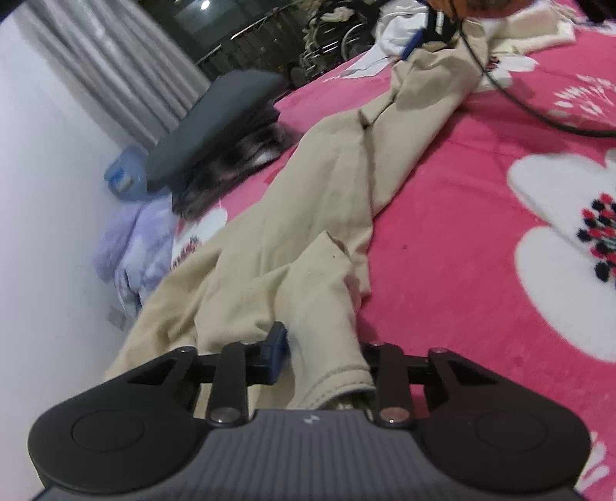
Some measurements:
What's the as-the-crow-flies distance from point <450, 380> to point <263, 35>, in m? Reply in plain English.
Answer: Close to 3.467 meters.
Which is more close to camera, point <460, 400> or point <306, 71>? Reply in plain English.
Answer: point <460, 400>
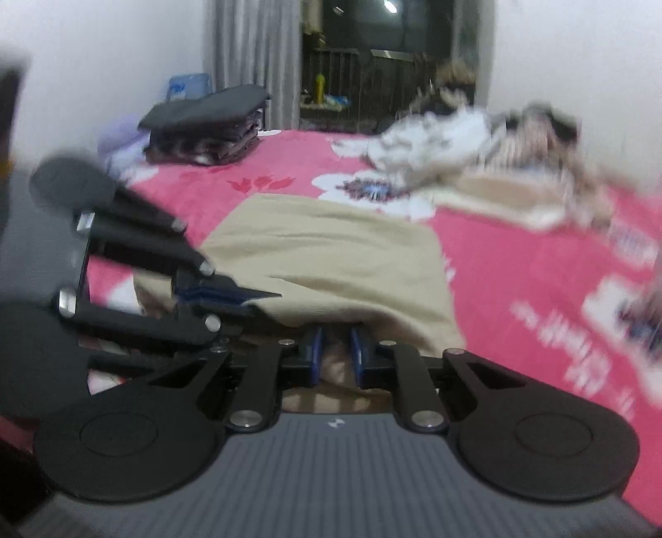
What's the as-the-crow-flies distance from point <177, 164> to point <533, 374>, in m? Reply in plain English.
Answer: Close to 0.734 meters.
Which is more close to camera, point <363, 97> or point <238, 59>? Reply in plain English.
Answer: point <238, 59>
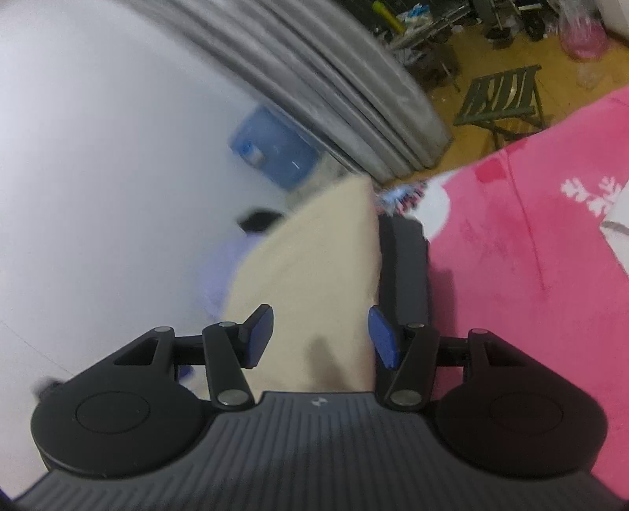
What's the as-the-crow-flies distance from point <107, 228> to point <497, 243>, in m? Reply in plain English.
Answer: Close to 1.152 meters.
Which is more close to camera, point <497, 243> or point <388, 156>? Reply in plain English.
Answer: point <497, 243>
